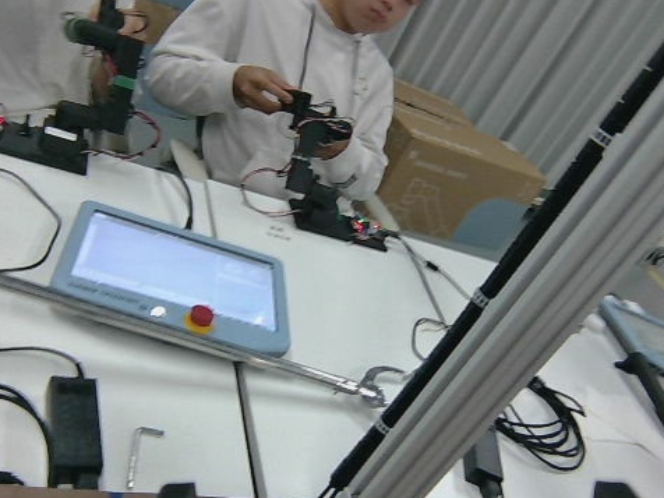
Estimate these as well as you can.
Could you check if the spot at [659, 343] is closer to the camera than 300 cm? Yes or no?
yes
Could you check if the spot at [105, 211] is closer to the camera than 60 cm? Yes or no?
no
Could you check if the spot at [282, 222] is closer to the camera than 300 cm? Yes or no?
yes
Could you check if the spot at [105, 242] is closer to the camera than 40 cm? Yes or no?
no
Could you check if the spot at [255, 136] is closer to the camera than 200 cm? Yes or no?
yes
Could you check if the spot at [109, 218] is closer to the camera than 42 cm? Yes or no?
no
